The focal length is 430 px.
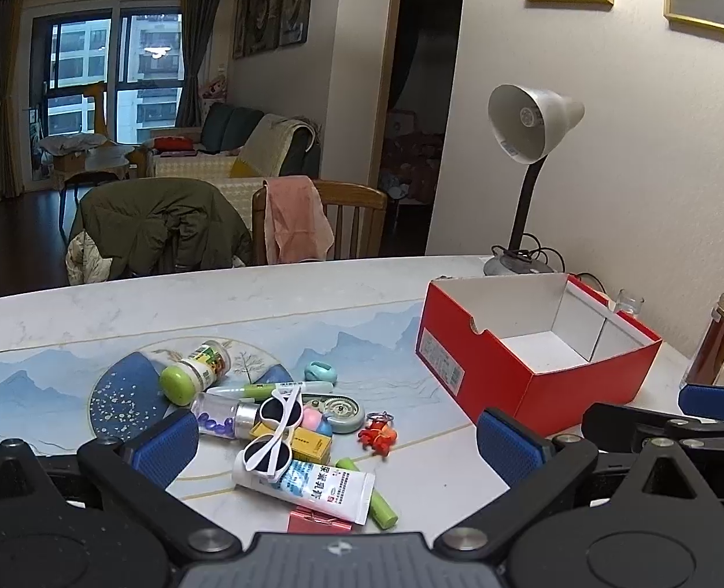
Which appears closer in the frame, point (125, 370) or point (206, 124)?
point (125, 370)

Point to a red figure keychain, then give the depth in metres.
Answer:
[378,436], 0.420 metres

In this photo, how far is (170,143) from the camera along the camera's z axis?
3.20 meters

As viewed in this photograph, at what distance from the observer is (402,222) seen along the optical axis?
3704 millimetres

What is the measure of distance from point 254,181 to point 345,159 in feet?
1.79

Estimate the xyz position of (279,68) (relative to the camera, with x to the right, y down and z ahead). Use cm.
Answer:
(-56.0, -158.4, 270.6)

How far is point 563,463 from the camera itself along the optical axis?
0.08 metres

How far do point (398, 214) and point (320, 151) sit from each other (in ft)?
5.39

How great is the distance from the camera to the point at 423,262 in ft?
2.99

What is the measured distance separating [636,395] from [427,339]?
0.35 meters

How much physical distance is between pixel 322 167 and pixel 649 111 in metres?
1.78

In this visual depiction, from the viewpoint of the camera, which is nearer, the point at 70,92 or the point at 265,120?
the point at 265,120

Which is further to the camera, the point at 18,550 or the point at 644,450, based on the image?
the point at 644,450

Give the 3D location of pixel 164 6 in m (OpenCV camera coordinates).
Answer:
(-2.076, -3.153, 3.579)

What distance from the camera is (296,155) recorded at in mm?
2193

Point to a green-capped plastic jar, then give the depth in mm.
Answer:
[196,372], 434 mm

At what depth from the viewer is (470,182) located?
1.30 meters

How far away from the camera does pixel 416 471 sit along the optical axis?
15.75 inches

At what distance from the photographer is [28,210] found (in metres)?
3.13

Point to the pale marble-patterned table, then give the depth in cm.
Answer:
(54,323), 52.9 cm
